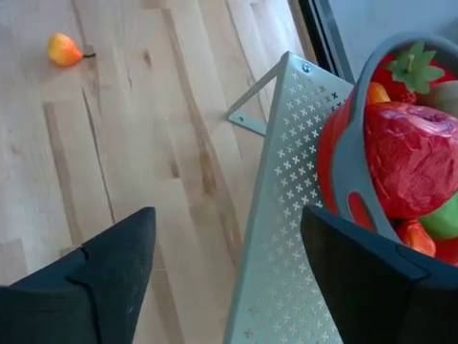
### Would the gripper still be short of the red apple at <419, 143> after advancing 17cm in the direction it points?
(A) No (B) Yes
(A)

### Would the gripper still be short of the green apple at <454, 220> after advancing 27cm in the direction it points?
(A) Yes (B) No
(B)

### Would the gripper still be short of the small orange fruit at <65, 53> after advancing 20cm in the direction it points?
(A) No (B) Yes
(B)

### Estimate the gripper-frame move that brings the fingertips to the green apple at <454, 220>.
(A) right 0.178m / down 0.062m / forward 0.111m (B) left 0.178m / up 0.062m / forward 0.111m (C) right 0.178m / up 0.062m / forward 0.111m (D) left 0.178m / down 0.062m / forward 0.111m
(A)

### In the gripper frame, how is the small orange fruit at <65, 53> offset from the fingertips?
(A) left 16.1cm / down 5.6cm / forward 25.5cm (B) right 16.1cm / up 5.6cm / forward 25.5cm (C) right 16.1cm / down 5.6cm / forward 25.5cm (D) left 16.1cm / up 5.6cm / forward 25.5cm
(D)

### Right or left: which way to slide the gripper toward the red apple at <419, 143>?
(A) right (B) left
(A)

